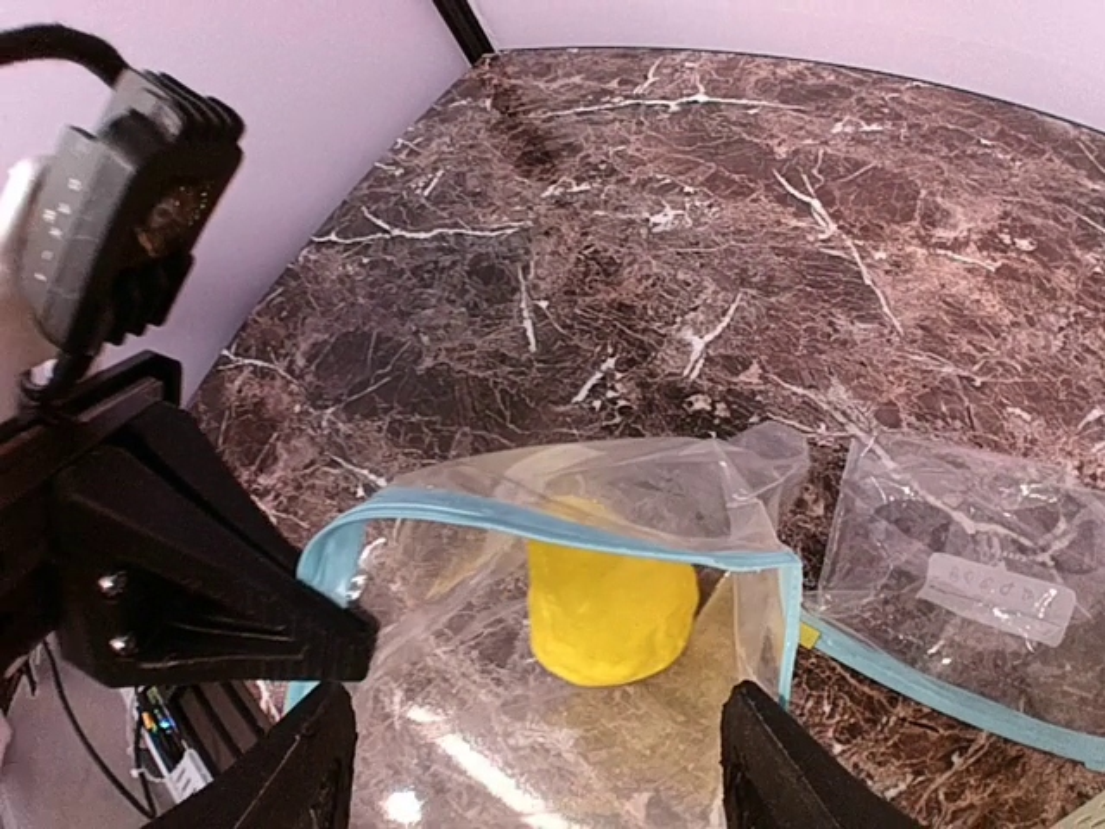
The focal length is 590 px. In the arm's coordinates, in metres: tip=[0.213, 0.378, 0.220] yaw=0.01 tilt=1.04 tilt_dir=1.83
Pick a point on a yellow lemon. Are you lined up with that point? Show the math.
Yellow lemon: at (612, 617)
Spot straight below the gripper: (702, 724)
Error right in the picture ≈ -0.018 m
Error up in the picture ≈ 0.040 m
Picture right, in the arm's axes = (cos(yaw), sin(yaw)) = (cos(0.01), sin(0.01)) = (1.000, 0.010)
Picture up, in the arm's axes = (-sin(yaw), cos(yaw)) = (-0.010, 1.000)
Move = error right × picture right + error up × picture up = -0.018 × (1.000, 0.010) + 0.040 × (-0.010, 1.000) = (-0.018, 0.040) m
Goal = tip + move = (0.213, 0.378) + (-0.018, 0.040) = (0.195, 0.418) m
Length of the move = √((-0.018)² + 0.040²) = 0.044 m
Lined up (within 0.02 m)? 0.044 ≥ 0.02, so no
